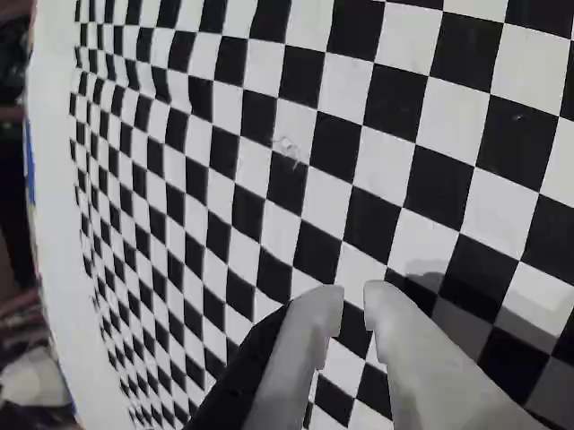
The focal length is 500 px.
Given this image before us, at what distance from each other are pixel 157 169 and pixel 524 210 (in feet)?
0.640

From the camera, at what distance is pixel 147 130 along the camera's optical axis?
25.2 cm

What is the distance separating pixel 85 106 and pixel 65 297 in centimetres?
27.5

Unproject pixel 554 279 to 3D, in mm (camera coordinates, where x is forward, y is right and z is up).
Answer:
(115, 61, -18)

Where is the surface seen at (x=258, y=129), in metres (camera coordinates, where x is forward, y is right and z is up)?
(0.186, -0.024, 0.032)

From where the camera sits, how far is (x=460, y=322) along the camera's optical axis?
139 mm

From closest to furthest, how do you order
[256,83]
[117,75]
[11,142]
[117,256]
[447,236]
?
[447,236] → [256,83] → [117,75] → [117,256] → [11,142]

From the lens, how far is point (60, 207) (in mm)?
428

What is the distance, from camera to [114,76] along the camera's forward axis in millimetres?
281

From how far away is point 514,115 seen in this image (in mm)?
116

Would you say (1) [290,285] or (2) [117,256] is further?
(2) [117,256]

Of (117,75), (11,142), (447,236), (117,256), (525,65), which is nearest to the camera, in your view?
(525,65)

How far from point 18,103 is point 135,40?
818mm

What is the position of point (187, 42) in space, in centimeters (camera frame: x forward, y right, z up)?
(20.9, -6.2, 7.9)

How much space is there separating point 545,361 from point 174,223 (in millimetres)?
195

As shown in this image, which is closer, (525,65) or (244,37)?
(525,65)

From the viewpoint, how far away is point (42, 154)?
0.455 metres

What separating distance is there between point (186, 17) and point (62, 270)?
0.380 m

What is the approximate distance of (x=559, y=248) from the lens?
113 mm

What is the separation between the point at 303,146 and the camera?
0.171 metres

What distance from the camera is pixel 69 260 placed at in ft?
1.429

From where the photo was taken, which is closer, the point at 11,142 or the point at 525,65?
the point at 525,65

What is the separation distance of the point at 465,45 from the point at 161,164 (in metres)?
0.176
